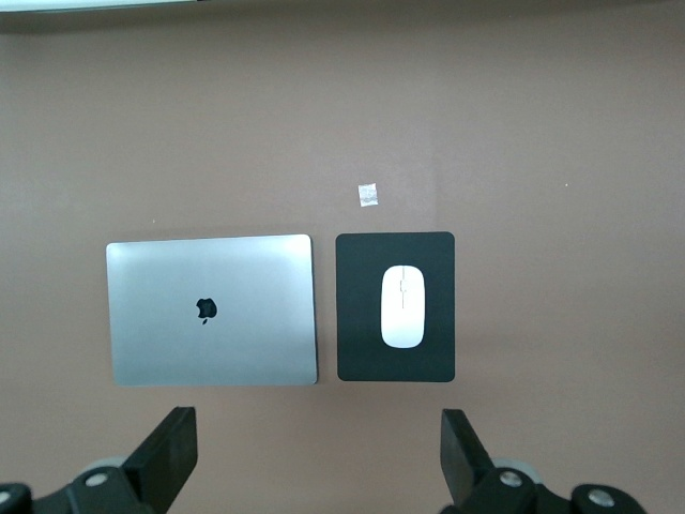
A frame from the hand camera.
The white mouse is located 41.9 cm from the end effector's fingertips.
